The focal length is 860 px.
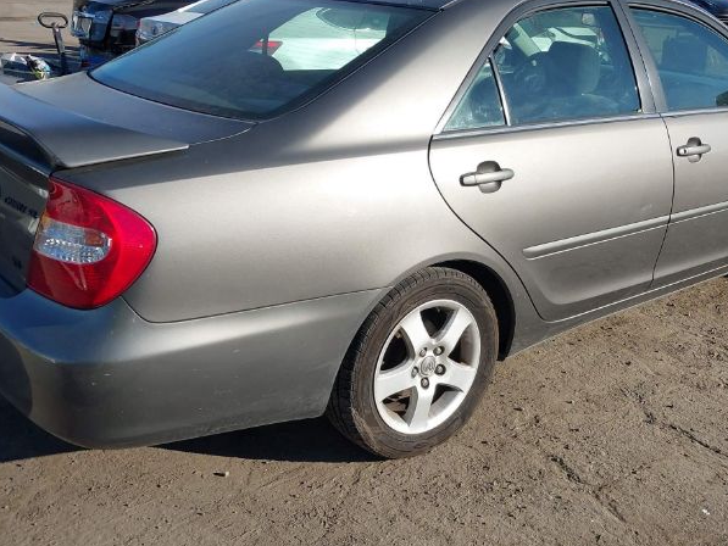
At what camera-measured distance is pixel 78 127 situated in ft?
8.31

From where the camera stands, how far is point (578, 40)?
3464 millimetres

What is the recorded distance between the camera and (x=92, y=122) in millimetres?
2606

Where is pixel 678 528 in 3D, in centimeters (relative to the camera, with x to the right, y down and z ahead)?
(101, 82, 273)

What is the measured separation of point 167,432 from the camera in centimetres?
255

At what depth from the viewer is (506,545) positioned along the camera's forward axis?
2.64 m

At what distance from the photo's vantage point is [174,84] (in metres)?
3.15

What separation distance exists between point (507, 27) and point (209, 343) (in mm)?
1618

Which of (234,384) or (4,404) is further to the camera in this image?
(4,404)

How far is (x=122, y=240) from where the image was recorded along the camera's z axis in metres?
2.31

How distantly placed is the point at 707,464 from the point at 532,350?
3.41 ft

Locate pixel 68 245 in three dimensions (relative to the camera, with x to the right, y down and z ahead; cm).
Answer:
(-80, -8, 237)

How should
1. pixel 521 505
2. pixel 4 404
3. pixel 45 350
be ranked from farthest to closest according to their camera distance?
pixel 4 404
pixel 521 505
pixel 45 350

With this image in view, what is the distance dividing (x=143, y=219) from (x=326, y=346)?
2.25 feet

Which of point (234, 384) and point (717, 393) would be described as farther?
point (717, 393)

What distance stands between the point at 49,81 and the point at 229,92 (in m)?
0.90

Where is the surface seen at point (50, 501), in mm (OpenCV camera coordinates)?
(-992, 724, 2822)

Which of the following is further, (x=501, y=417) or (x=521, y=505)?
(x=501, y=417)

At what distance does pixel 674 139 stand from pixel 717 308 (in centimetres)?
128

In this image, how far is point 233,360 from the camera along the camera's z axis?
8.23ft

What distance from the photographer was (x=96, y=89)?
10.6 ft

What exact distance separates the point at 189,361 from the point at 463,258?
98 centimetres

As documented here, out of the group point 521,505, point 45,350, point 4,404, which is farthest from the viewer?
point 4,404
